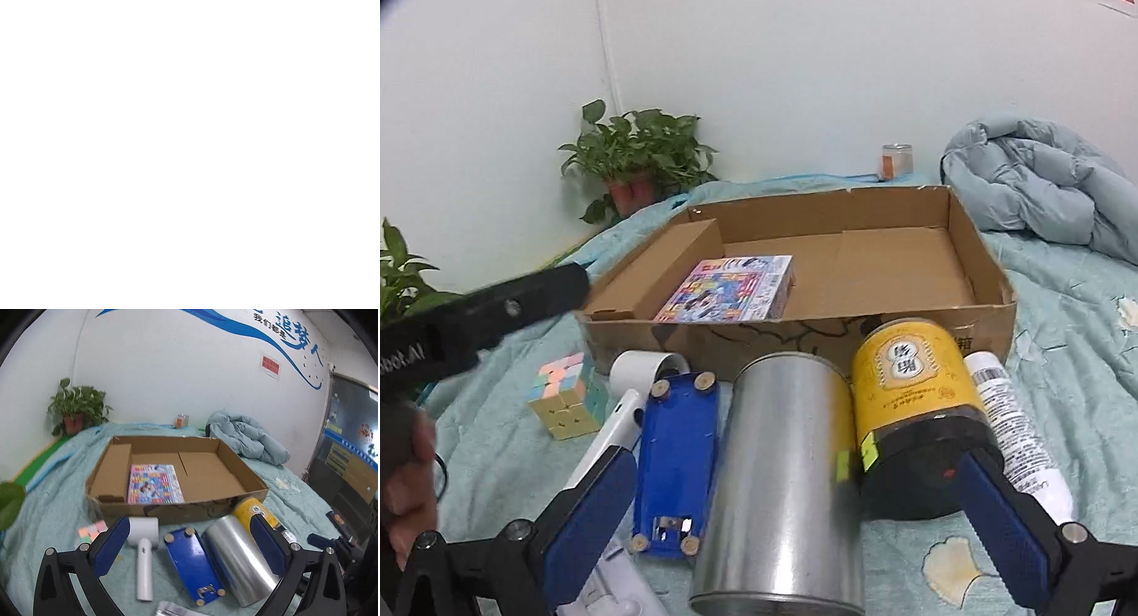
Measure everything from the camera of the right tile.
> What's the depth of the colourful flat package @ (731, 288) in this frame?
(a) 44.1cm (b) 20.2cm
a
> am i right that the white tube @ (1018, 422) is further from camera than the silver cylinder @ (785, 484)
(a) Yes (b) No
a
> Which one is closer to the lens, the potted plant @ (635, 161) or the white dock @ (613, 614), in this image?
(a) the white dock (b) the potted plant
a
